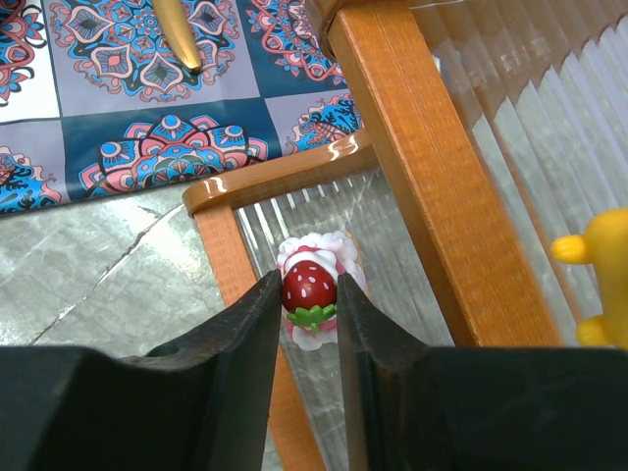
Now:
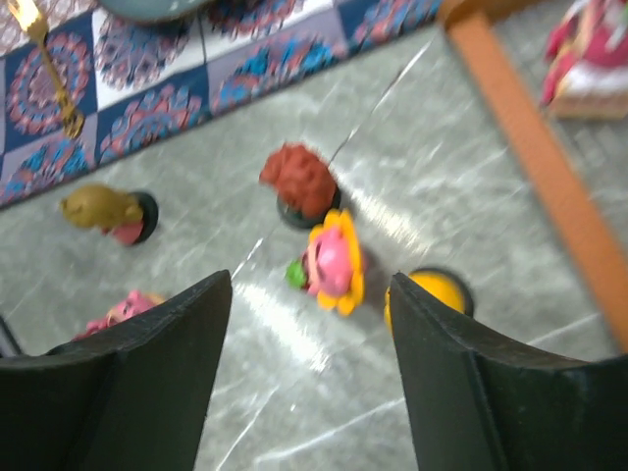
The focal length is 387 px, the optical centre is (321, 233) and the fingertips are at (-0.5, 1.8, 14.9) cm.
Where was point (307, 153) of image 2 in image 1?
out of view
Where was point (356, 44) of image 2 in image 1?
[84, 188]
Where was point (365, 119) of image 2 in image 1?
[86, 294]
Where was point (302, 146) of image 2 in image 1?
out of view
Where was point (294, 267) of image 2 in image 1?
out of view
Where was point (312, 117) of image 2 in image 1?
[2, 279]
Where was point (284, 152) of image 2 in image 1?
out of view
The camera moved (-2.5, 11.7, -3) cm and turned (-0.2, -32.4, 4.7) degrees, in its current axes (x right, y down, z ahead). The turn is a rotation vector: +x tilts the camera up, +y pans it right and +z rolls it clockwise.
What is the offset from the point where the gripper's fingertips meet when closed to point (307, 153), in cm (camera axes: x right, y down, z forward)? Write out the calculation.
In image 1: out of view, so can't triangulate
Estimated depth: about 22.2 cm
Right of the camera = (x - centre x) * depth / focal length = (307 - 321) * 22.2 / 387 = -0.8 cm
Down from the camera = (y - centre y) * depth / focal length = (153 - 233) * 22.2 / 387 = -4.6 cm
Offset = (right, down, depth) - fingertips = (-0.8, -4.6, 22.2) - (-0.5, 1.8, 14.9) = (-0.3, -6.4, 7.3) cm
Between the fingers? no
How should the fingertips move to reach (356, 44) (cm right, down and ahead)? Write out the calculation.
In image 1: (84, 188)
Lens distortion: small
Corrected for the turn = (84, 188) rotated by (0.2, 32.4, -4.7) degrees = (325, 202)
Shift in y = 202 - 44 = 158 px
Pixels from centre = 202 - 233 = -31 px
Depth = (focal length * move down - pixels from centre * move ahead) / shift = (387 * 11.7 - (-31) * (-3)) / 158 = (4527.9 - 93) / 158 = 4434.9 / 158 = 28.1 cm
Right of the camera = (x - centre x) * depth / focal length = (356 - 321) * 28.1 / 387 = 2.5 cm
Down from the camera = (y - centre y) * depth / focal length = (44 - 233) * 28.1 / 387 = -13.7 cm
Offset = (right, down, depth) - fingertips = (2.5, -13.7, 28.1) - (-0.5, 1.8, 14.9) = (3.0, -15.5, 13.2) cm
Between the fingers? no
